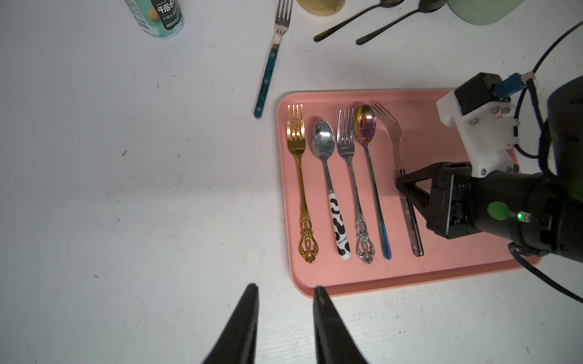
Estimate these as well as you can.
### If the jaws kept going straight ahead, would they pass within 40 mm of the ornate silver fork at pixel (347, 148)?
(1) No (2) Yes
(1) No

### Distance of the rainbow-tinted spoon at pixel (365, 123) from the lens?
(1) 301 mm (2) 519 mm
(1) 301 mm

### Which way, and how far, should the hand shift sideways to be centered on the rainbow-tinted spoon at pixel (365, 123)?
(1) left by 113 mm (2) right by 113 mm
(2) right by 113 mm

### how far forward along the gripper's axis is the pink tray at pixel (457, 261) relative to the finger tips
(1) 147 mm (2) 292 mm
(1) 147 mm

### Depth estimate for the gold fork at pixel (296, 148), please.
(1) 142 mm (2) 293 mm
(2) 293 mm

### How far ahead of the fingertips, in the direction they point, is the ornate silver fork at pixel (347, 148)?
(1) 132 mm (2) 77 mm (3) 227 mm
(3) 227 mm

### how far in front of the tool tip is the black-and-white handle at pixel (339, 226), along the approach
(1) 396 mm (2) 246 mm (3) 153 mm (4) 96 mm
(3) 153 mm

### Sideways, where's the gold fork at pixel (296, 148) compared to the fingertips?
right by 11 mm

